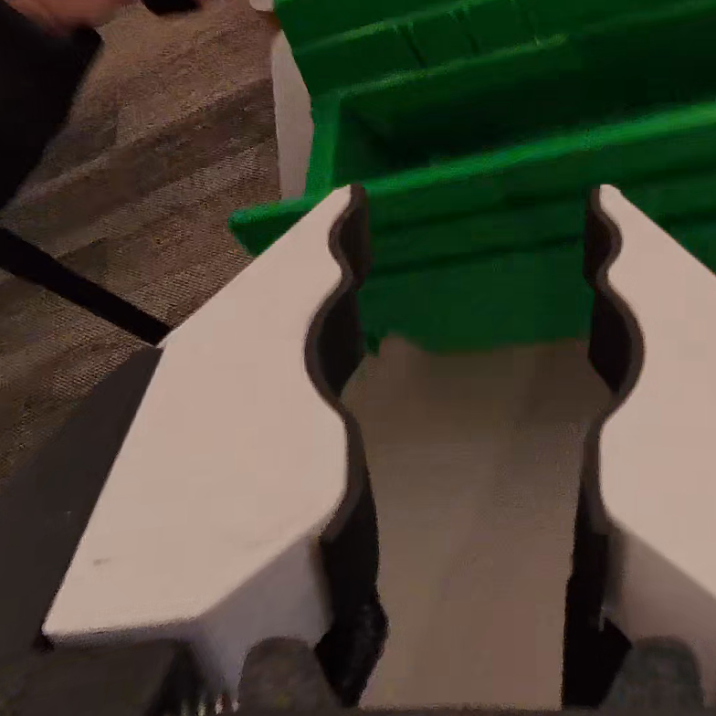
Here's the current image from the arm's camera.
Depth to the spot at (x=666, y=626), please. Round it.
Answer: 0.07 meters, roughly.
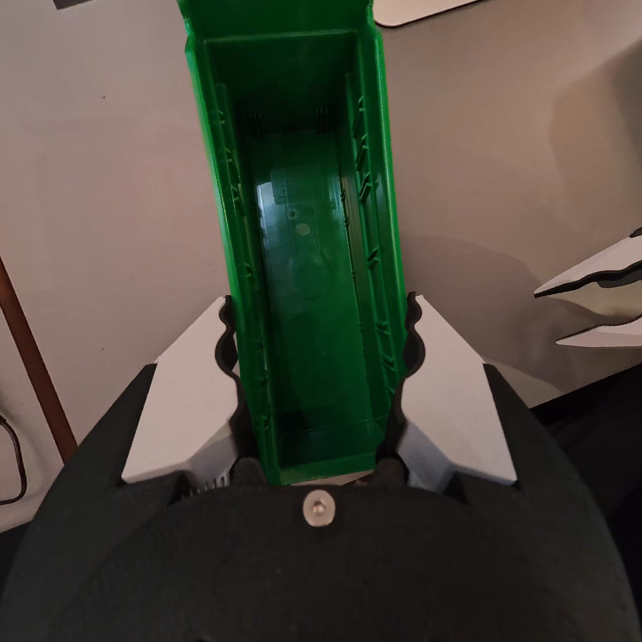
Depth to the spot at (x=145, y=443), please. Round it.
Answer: 0.06 meters, roughly.
